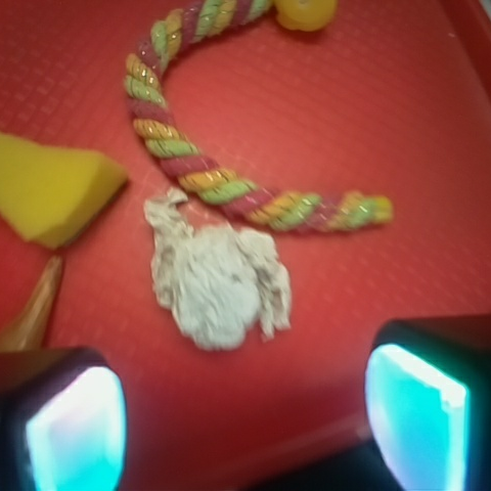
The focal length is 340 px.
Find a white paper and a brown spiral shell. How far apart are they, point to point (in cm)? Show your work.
White paper: pixel (217, 279), depth ≈ 11.7 cm
Brown spiral shell: pixel (31, 311), depth ≈ 13.7 cm
Offset across the image ≈ 8.2 cm
Depth offset = 13.7 - 11.7 = 2.0 cm
Distance = √(offset across the image² + depth offset²) = √(8.2² + 2.0²) = 8.4 cm
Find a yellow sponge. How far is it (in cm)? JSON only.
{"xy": [35, 183], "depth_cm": 12.4}
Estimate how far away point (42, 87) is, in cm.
15.8
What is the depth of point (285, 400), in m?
0.153
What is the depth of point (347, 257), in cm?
16.5
